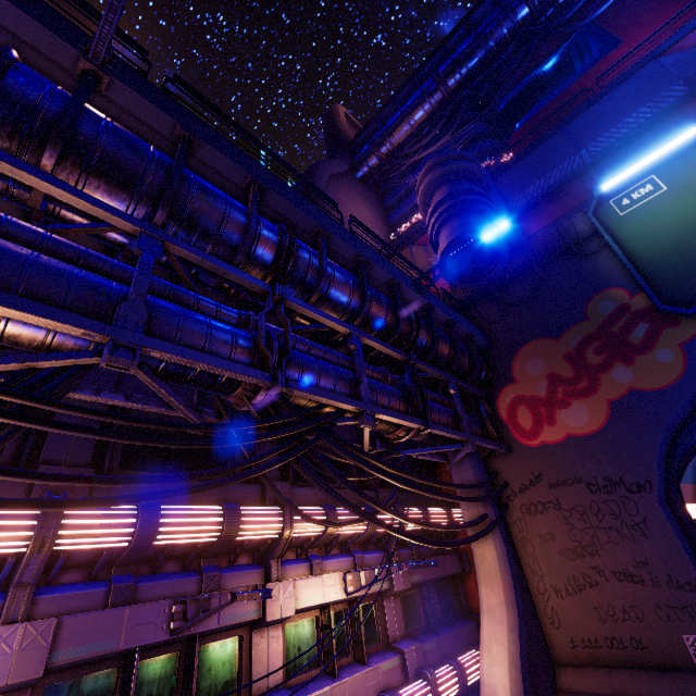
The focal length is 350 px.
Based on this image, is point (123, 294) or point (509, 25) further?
point (509, 25)

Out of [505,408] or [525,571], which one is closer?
[525,571]

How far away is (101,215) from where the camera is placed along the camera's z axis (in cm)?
546

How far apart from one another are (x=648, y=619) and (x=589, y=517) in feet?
8.69

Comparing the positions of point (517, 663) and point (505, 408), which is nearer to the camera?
point (517, 663)

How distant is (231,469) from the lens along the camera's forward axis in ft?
18.8

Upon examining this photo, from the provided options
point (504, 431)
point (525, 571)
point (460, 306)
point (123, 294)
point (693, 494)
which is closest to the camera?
point (123, 294)

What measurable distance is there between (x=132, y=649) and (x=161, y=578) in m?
1.21

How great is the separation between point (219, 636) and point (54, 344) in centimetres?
744

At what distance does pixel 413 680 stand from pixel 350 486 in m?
7.43

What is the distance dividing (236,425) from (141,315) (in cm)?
230

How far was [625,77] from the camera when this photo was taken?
1680cm

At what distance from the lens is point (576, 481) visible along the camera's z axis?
11711 mm

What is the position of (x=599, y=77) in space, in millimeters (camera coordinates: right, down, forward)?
(13078, -14039, 18078)

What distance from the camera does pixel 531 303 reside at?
14.7 meters

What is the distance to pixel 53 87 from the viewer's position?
5.20 metres

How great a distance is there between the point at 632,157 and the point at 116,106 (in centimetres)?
1972

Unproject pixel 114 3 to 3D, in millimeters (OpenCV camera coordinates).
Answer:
(-3501, -5166, 5223)

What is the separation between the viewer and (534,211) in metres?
18.1

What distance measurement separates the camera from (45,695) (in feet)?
19.5

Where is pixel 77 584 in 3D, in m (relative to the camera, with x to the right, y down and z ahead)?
(-5.14, 4.50, 6.62)

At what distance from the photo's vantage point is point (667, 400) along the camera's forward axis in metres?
10.7

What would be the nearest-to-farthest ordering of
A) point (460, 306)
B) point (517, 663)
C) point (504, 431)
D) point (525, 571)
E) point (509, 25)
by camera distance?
point (517, 663) < point (525, 571) < point (504, 431) < point (460, 306) < point (509, 25)
